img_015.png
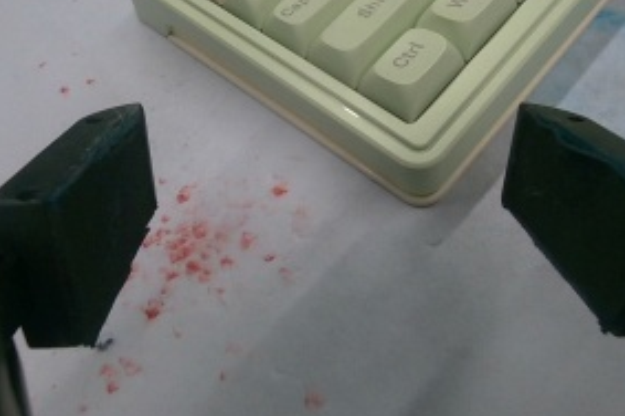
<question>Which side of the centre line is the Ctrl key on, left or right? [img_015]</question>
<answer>right</answer>
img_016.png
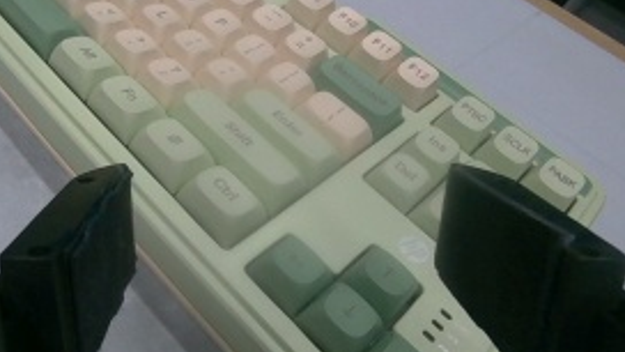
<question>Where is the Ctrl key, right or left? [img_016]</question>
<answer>left</answer>
